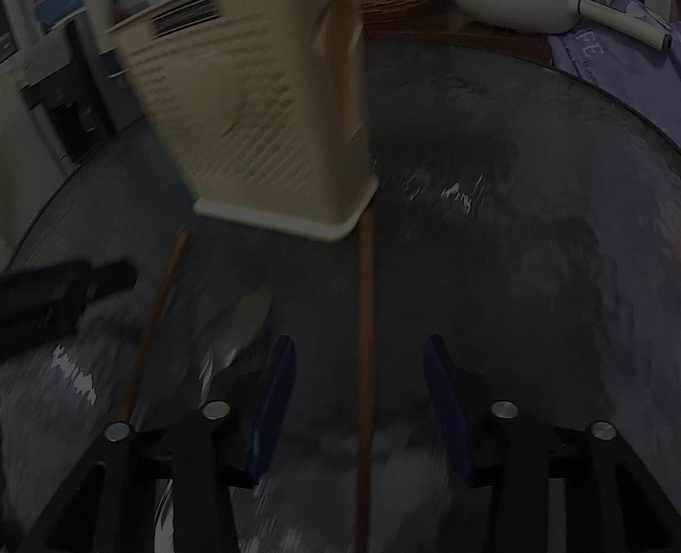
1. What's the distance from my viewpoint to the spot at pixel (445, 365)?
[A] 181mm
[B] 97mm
B
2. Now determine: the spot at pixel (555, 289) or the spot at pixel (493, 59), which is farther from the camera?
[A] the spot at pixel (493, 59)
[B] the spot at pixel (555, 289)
A
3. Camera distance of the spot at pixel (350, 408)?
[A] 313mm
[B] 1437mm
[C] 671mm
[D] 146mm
D
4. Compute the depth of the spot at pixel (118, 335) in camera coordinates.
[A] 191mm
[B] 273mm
A
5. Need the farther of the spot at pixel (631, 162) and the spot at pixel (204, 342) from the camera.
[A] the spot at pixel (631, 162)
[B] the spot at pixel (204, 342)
A
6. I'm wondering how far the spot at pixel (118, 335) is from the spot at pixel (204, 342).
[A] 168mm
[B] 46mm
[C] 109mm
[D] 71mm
D
